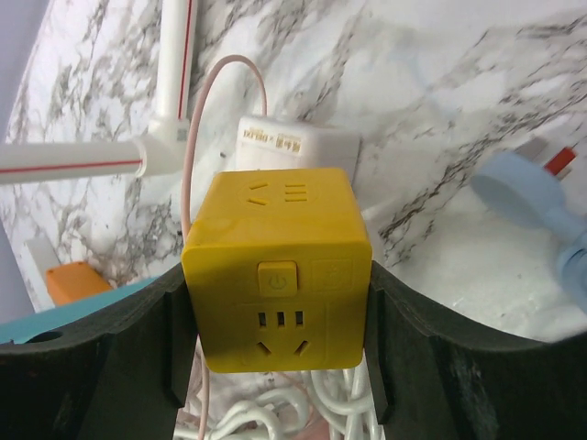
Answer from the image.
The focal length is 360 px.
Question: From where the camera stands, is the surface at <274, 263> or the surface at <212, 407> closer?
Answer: The surface at <274, 263>

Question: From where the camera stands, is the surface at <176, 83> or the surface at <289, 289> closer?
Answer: The surface at <289, 289>

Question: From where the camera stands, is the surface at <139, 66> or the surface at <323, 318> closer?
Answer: The surface at <323, 318>

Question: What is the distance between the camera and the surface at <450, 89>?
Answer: 19 centimeters

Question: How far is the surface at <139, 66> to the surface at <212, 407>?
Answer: 35 centimeters

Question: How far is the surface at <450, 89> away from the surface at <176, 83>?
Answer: 20 centimeters

